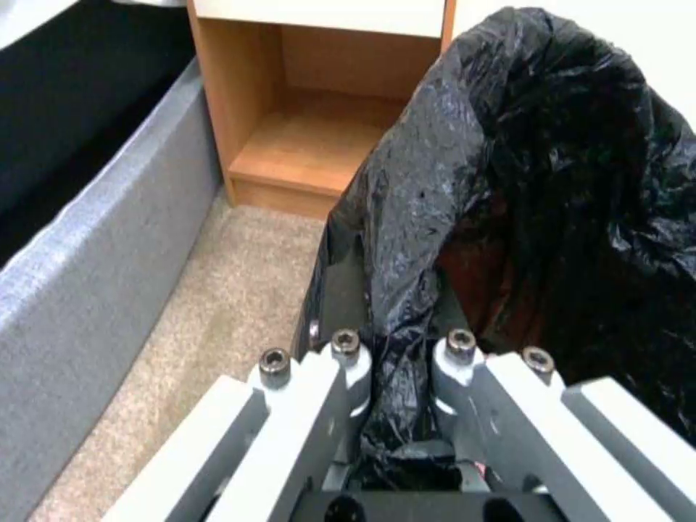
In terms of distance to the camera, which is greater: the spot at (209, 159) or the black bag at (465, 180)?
The spot at (209, 159), it's more distant.
